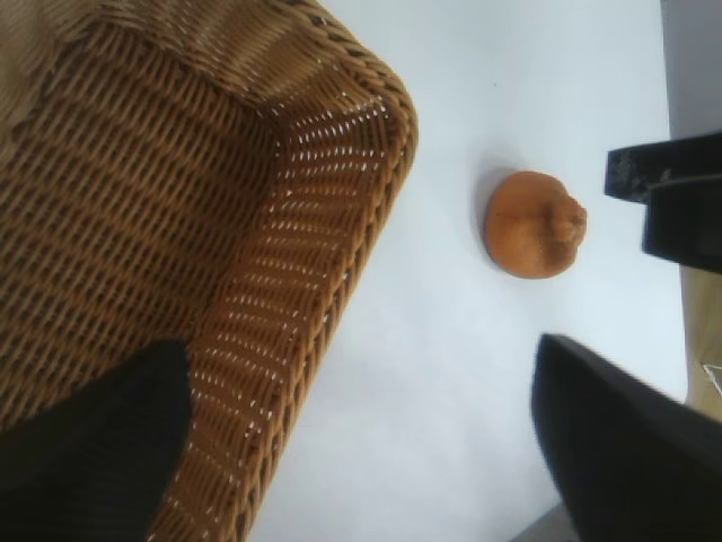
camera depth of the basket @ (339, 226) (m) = 0.30
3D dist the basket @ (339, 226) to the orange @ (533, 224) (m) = 0.20
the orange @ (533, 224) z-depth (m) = 0.44
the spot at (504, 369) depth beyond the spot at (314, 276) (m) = 0.20
